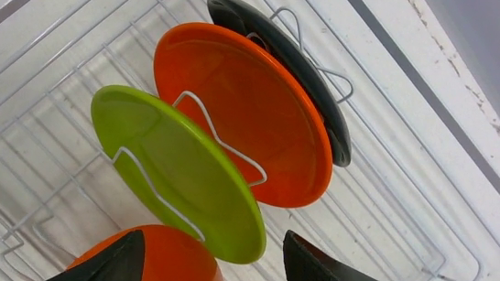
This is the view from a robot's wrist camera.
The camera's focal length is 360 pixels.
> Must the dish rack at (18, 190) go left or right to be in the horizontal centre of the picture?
right
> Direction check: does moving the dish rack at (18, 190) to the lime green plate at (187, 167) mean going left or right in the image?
right
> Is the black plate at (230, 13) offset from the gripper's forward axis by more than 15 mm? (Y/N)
Y
